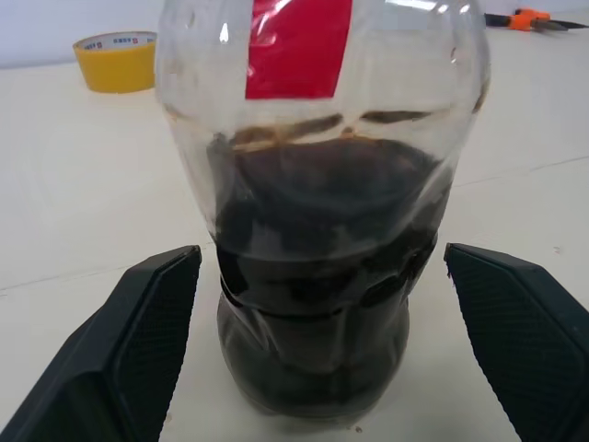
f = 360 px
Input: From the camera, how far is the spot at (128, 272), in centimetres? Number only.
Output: 7.8
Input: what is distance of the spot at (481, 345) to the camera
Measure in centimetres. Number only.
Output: 8.5
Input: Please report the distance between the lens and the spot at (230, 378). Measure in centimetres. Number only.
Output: 11.3
